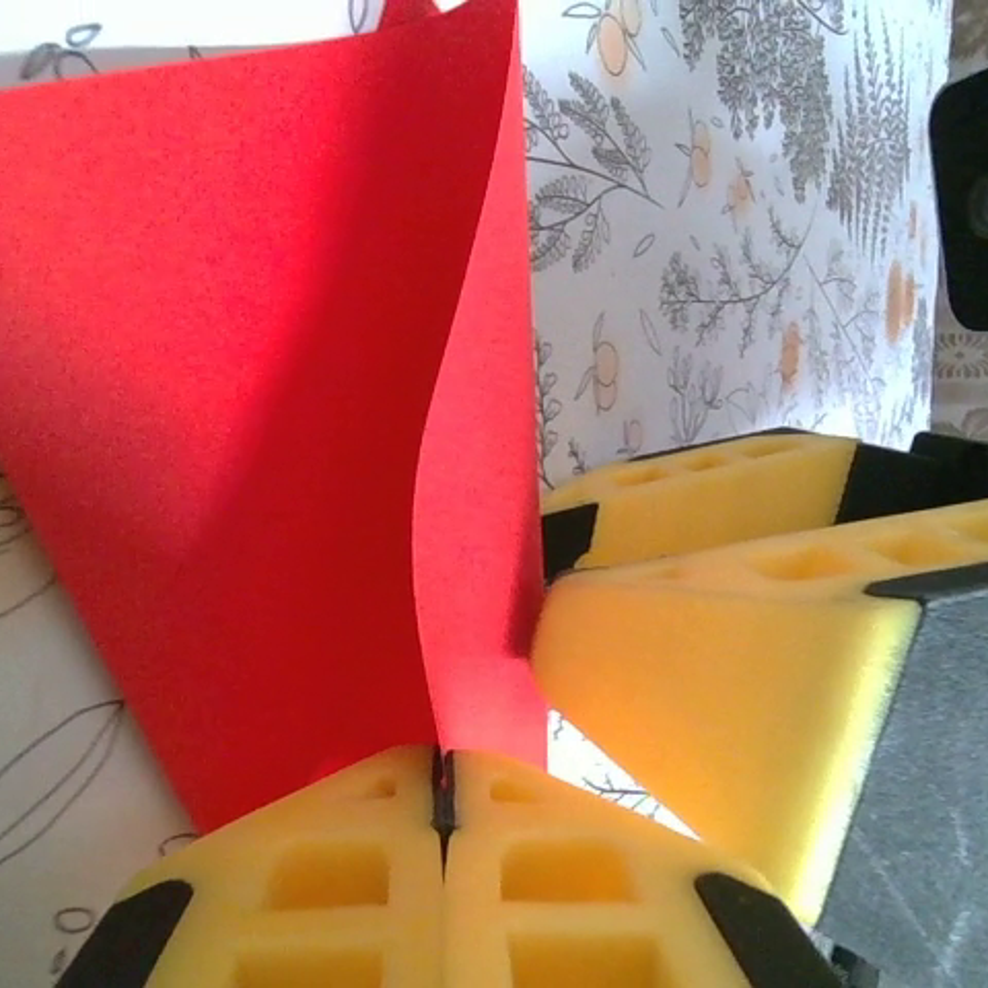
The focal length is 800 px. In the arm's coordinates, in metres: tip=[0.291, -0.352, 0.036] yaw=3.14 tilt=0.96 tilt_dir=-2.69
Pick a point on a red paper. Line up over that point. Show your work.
Red paper: at (235, 390)
Where the gripper would land: (321, 748)
Error right in the image: about -0.017 m
Error up in the image: about 0.046 m
Image right, in the arm's axes = (cos(yaw), sin(yaw)) = (cos(3.14), sin(3.14)) = (-1.000, 0.002)
Image up, in the arm's axes = (-sin(yaw), cos(yaw)) = (-0.002, -1.000)
Move = error right * image right + error up * image up = -0.017 * (-1.000, 0.002) + 0.046 * (-0.002, -1.000) = (0.017, -0.046) m
Goal = tip + move = (0.291, -0.352) + (0.017, -0.046) = (0.308, -0.398) m
Distance to move = sqrt(0.017^2 + (-0.046)^2) = 0.049 m
Already lined up (within 0.02 m)? 0.049 >= 0.02, so no
